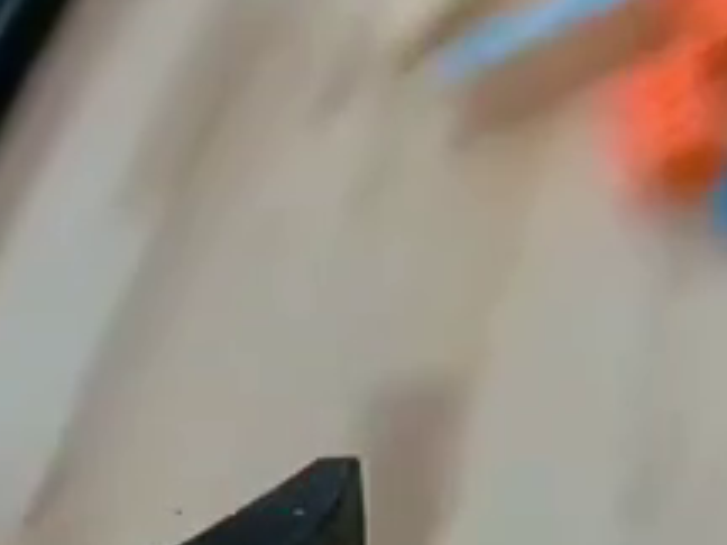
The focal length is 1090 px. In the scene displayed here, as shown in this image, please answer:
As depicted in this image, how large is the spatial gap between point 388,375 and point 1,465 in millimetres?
127

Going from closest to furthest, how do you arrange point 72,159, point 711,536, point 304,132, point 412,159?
point 711,536 < point 412,159 < point 304,132 < point 72,159

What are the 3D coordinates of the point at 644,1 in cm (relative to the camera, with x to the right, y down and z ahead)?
(8.6, -8.2, 32.6)

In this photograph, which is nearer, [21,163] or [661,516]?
[661,516]

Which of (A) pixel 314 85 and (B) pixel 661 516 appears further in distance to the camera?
(A) pixel 314 85

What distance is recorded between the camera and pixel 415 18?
0.383m

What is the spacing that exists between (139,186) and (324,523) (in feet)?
1.035

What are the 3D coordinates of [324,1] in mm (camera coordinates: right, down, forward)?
(-12, -99, 409)

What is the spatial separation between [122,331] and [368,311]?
8.5 centimetres

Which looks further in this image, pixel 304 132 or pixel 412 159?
pixel 304 132

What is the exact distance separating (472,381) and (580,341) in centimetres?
3.1

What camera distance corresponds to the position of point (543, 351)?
292 millimetres

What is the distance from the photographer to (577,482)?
0.268m

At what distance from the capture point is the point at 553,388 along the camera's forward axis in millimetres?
285

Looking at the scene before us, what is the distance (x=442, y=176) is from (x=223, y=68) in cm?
11.0

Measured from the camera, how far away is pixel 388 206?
343mm

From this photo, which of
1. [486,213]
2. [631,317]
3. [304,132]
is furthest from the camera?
[304,132]

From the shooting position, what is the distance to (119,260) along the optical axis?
1.235 feet

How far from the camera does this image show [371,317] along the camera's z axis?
322 millimetres

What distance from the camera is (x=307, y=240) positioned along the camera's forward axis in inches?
13.69

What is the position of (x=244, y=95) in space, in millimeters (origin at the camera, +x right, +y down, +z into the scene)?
(-40, -62, 397)

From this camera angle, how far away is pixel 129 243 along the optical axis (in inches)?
14.94

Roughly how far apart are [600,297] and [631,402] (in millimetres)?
34
